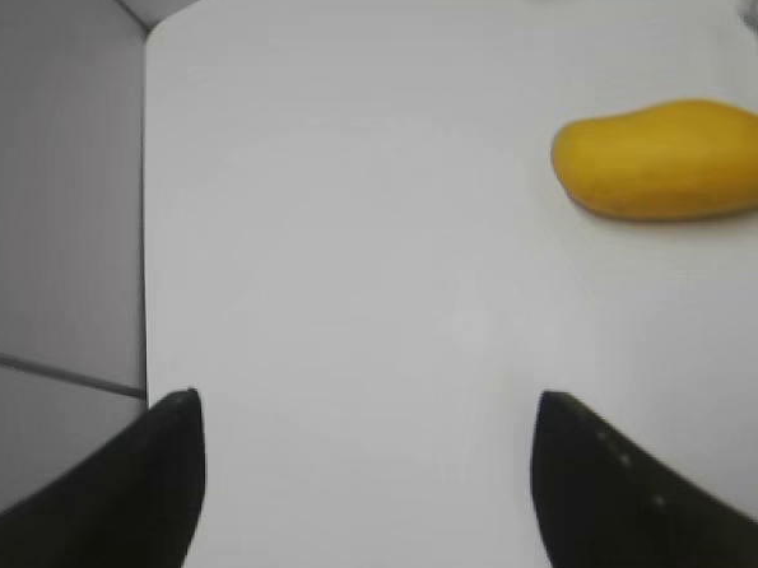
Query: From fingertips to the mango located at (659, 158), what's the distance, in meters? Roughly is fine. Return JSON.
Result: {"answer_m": 0.27}
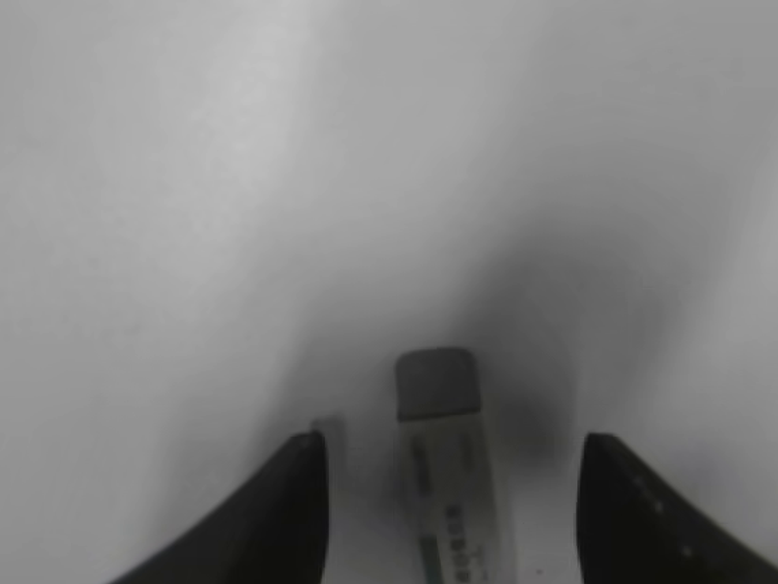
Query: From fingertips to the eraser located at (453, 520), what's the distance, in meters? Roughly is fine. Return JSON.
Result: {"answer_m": 0.01}
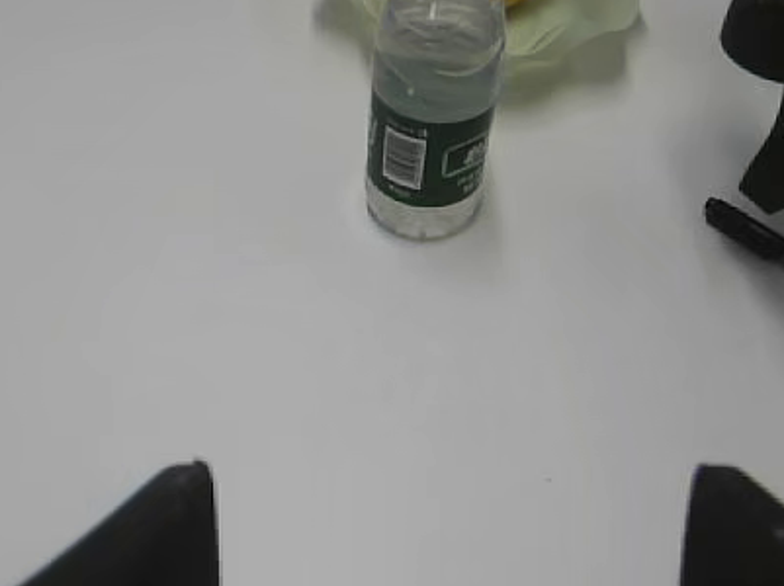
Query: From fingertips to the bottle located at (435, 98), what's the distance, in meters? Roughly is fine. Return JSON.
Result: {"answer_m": 0.32}
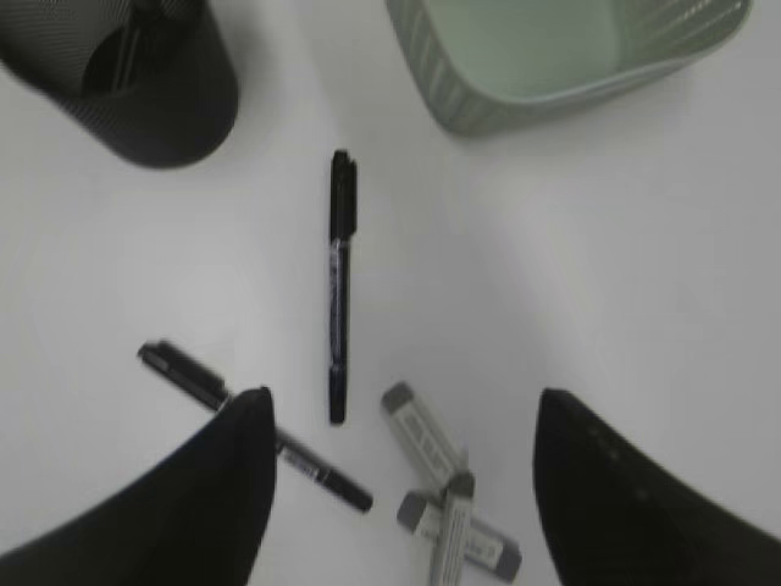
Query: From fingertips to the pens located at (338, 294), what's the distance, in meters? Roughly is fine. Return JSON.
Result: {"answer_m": 0.20}
